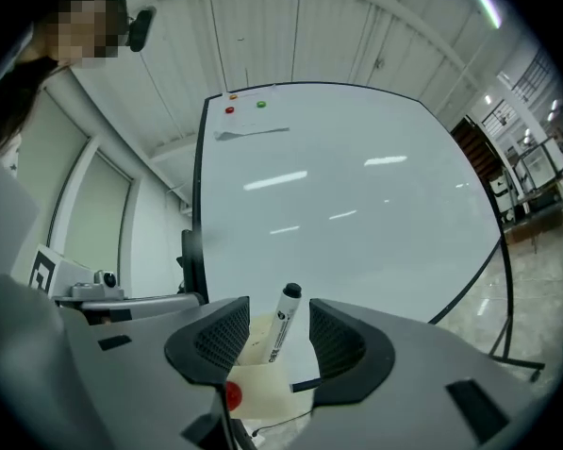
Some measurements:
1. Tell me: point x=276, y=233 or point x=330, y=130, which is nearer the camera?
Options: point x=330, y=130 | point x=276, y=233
point x=276, y=233
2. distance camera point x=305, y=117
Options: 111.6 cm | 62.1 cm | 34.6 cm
34.6 cm
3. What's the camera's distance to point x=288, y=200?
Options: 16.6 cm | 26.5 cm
26.5 cm
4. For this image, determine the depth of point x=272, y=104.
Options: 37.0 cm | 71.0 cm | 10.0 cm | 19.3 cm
37.0 cm
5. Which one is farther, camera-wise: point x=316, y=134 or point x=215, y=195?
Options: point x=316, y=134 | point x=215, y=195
point x=316, y=134
